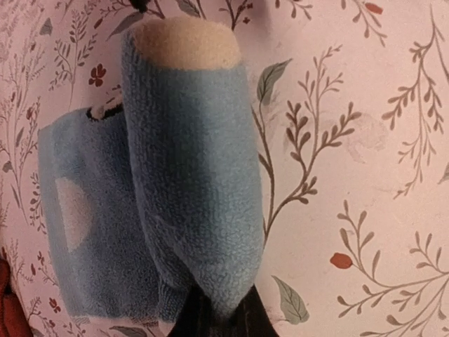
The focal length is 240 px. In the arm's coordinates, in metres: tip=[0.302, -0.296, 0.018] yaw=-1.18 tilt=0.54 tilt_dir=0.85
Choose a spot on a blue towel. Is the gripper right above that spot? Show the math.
Blue towel: at (151, 194)
Going straight down, the gripper lands at: (223, 286)
Error right in the picture ≈ -0.016 m
Error up in the picture ≈ 0.042 m
Picture right, in the arm's axes = (cos(yaw), sin(yaw)) = (cos(-1.18), sin(-1.18)) = (0.381, -0.925)
Picture up, in the arm's axes = (-sin(yaw), cos(yaw)) = (0.925, 0.381)
Move = error right × picture right + error up × picture up = -0.016 × (0.381, -0.925) + 0.042 × (0.925, 0.381) = (0.033, 0.031) m
Target = tip + move = (0.302, -0.296) + (0.033, 0.031) = (0.335, -0.265) m
Distance to move = √(0.033² + 0.031²) = 0.045 m
Lined up (within 0.02 m)? 0.045 ≥ 0.02, so no
